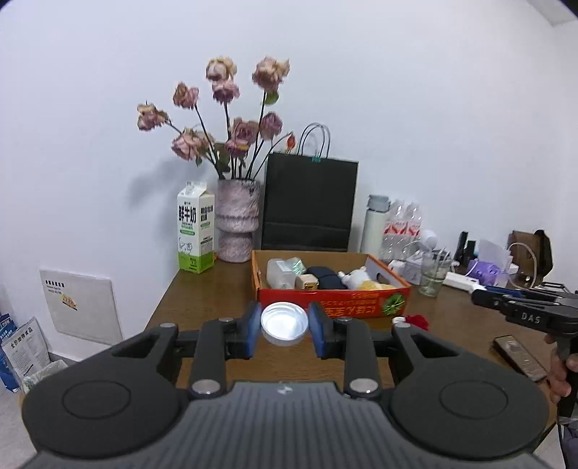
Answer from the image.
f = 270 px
Which object has the greater depth, the dark pouch or the black paper bag?
Answer:
black paper bag
Which object has the greater depth, the round white cap or the plush toy?
Answer:
plush toy
What is the maximum extent of the milk carton (inches)? Leave out the unit.
Answer:
9.0
please estimate depth for the plastic container
(Unit: inches) Leave out the unit.
Answer:
22.4
In this picture, how far from the camera is the milk carton (inches)? Leave out the unit.
Answer:
24.8
